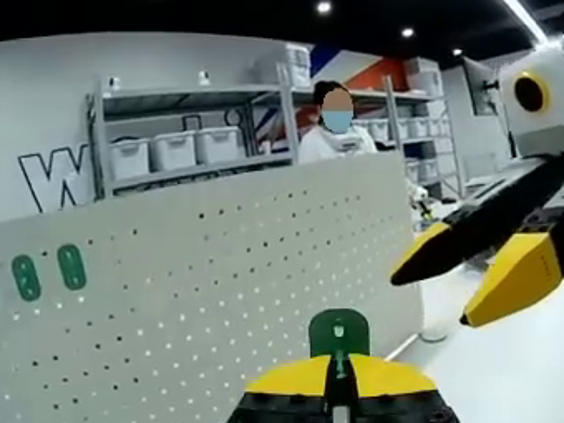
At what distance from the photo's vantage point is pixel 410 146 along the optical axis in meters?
4.307

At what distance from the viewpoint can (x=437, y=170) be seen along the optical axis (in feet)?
14.509

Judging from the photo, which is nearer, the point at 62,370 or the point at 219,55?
the point at 62,370

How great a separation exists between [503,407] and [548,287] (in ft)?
1.268

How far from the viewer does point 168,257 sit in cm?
36.3

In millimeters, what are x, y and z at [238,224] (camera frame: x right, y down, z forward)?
(-52, 16, 413)

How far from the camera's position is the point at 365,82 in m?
4.285

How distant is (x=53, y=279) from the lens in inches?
11.36

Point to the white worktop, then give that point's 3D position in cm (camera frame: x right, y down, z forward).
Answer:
[523,369], at (36.7, 25.9, 41.4)

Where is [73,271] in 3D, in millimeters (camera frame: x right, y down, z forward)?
(-209, 61, 302)

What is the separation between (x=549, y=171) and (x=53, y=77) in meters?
2.991

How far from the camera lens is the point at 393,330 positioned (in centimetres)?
58.6

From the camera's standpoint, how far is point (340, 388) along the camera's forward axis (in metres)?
0.103

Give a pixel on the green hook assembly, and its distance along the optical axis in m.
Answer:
(339, 332), 0.137 m

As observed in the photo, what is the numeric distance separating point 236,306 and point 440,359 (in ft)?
1.244

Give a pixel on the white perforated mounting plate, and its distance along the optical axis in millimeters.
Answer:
[189, 292], 376 millimeters

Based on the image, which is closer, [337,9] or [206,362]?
[206,362]

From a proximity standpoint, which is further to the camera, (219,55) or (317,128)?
(219,55)

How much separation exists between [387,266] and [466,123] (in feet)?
16.982

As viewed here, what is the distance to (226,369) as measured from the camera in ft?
1.298
